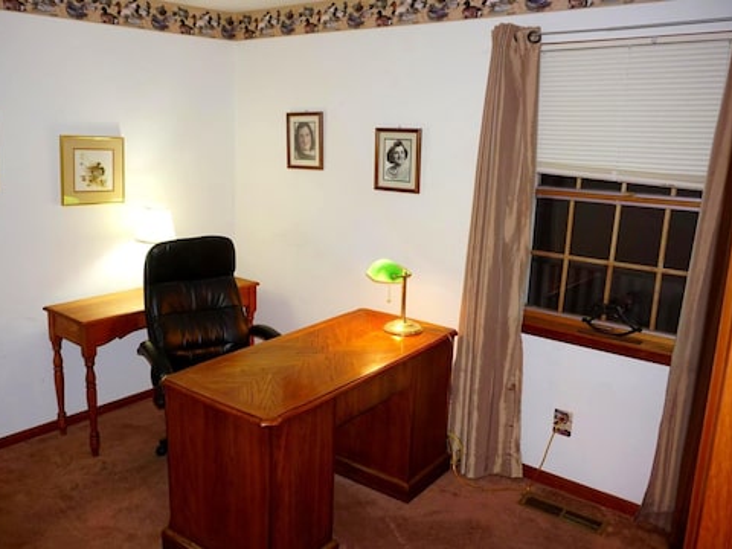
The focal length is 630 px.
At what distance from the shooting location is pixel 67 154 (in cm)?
350

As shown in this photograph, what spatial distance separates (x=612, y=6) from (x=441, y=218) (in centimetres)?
128

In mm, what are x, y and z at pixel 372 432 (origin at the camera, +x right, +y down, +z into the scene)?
(33, 826, 3309)

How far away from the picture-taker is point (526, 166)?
10.3 feet

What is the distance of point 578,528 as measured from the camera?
307 centimetres

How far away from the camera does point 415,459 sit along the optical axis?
326 cm

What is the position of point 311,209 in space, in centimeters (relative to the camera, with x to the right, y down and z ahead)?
(-36, -43, 413)

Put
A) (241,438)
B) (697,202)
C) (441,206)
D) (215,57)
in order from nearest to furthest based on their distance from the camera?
(241,438)
(697,202)
(441,206)
(215,57)

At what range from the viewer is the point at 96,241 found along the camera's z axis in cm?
375

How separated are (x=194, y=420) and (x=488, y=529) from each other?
151 centimetres

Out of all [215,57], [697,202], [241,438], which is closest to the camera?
[241,438]

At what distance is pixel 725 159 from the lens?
8.60 feet

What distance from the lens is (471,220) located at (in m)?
3.28

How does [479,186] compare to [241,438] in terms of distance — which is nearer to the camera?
[241,438]

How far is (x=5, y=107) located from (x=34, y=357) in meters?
1.41

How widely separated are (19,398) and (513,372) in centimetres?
279

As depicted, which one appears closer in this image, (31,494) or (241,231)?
(31,494)

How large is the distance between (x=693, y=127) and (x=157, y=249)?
8.43ft

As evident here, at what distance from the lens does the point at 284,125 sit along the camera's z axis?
4.18 meters

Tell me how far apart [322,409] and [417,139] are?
170cm

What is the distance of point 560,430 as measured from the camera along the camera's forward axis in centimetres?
337

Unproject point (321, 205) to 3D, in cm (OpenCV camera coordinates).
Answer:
(-29, -45, 408)

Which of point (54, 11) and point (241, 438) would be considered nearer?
point (241, 438)
